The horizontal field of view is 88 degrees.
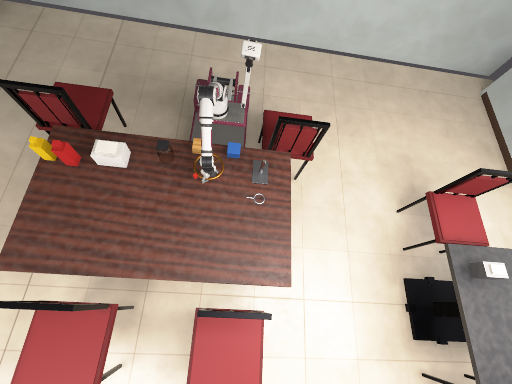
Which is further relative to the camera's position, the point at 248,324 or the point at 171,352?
the point at 171,352

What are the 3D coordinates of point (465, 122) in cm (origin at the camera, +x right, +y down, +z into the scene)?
(274.8, -91.2, 346.9)

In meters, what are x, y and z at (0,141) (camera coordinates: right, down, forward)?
(-2.406, -0.475, 2.489)

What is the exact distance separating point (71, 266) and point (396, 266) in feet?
8.73

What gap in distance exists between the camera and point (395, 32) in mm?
3356

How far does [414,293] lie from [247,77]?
2399mm

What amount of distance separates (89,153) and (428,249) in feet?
10.27

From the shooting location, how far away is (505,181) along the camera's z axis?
2054 mm

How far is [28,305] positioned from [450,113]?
4.55 meters

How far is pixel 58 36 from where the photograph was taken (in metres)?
3.05

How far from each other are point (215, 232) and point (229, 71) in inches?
91.34

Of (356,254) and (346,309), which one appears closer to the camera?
(346,309)

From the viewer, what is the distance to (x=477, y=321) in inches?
66.87

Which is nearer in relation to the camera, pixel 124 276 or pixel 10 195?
pixel 124 276

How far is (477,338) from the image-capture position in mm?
1658

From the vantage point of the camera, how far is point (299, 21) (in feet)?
10.77

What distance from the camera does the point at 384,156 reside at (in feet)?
10.06

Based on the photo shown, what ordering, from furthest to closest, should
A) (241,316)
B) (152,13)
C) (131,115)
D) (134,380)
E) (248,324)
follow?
1. (152,13)
2. (131,115)
3. (134,380)
4. (248,324)
5. (241,316)

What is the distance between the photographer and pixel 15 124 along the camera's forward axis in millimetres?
2574

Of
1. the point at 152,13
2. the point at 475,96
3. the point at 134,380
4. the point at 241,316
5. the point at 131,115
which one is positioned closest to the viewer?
the point at 241,316

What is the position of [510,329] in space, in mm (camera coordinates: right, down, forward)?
(1646, 889, 1710)

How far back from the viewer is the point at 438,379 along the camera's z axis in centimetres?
207.8

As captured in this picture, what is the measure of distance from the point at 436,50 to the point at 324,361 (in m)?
4.04
